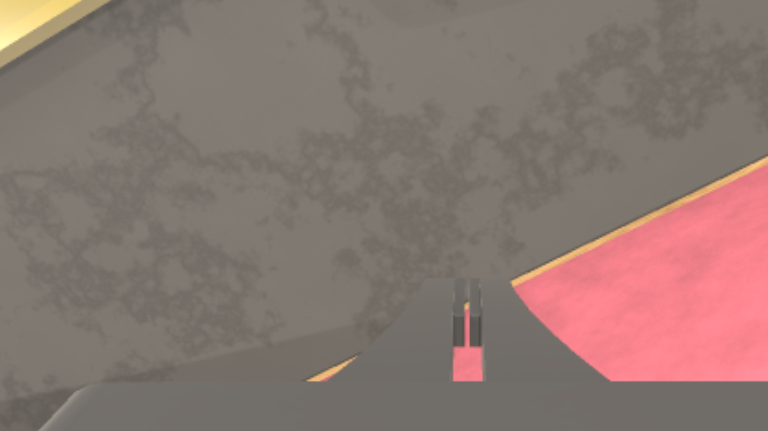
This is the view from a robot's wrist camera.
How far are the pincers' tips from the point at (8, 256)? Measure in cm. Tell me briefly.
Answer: From the fingertips, the distance to the point at (8, 256) comes to 23.8 centimeters.
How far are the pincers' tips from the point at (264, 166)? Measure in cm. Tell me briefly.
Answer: From the fingertips, the distance to the point at (264, 166) comes to 14.8 centimeters.
